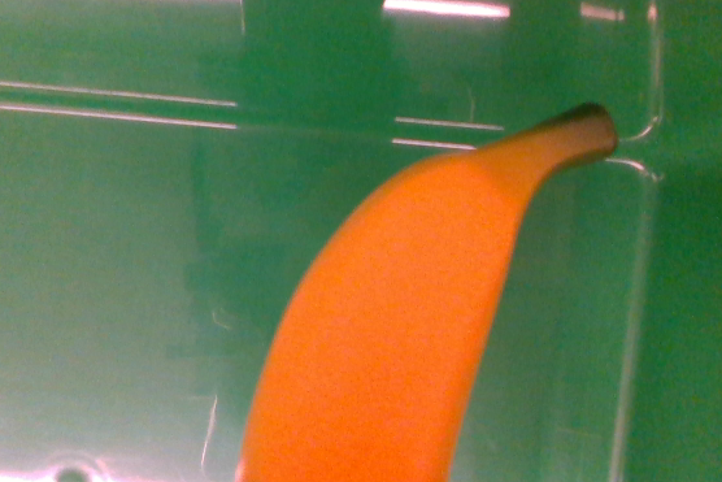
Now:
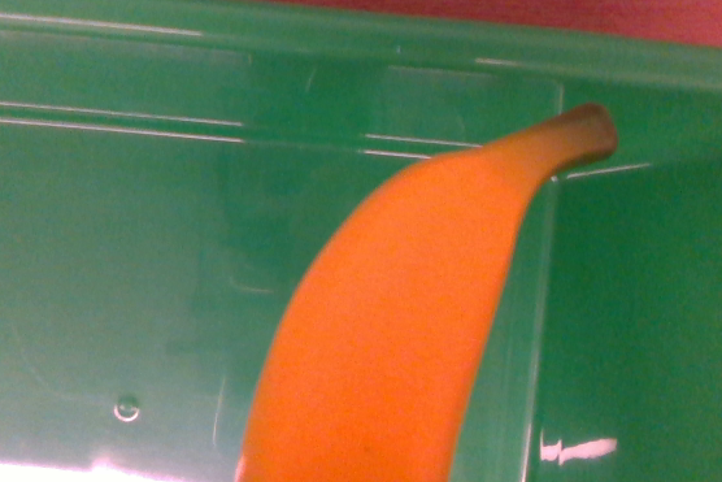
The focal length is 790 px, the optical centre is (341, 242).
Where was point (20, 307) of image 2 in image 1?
out of view
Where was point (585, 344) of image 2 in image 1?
[698, 409]
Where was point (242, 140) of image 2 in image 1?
[223, 126]
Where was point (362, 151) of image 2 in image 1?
[387, 140]
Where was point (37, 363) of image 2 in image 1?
out of view
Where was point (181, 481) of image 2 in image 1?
out of view
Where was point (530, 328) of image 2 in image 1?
[612, 379]
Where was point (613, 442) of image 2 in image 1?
out of view
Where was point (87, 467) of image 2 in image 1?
out of view
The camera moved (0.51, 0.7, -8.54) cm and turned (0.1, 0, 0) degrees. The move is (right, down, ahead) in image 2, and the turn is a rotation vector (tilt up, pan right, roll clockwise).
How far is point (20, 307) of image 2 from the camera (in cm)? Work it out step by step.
Match in image 1: out of view, so can't triangulate
Depth by eye: about 32.5 cm
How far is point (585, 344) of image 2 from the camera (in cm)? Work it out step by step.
Match in image 1: (698, 409)
Lens distortion: small
Corrected for the turn = (698, 409) rotated by (-0.1, 0, 0) degrees = (698, 410)
Shift in x = 698 - 585 = 113 px
Pixels from centre = 698 - 341 = 357 px
Depth = (focal length * move right - pixels from centre * move ahead) / shift = (790 * 0.51 - 357 * (-8.54)) / 113 = (402.9 - (-3048.78)) / 113 = 3451.68 / 113 = 30.5 cm
